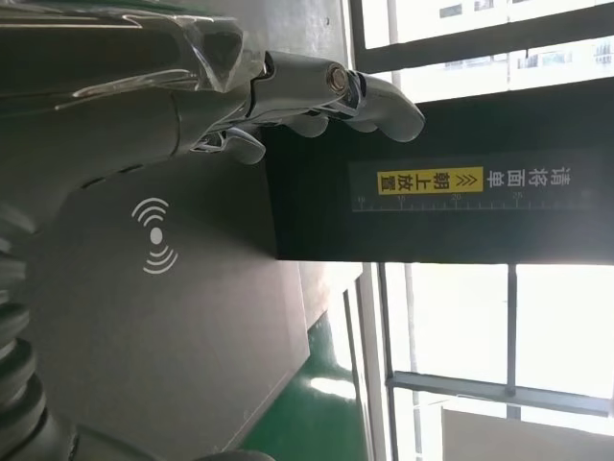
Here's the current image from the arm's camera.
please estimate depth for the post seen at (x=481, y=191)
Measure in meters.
0.355m

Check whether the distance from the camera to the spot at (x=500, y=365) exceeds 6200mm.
No

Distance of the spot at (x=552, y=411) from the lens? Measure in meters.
2.572m

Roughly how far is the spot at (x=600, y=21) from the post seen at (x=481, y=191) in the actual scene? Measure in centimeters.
216.1cm

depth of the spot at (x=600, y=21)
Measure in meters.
1.888m

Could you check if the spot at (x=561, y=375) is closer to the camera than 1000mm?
No

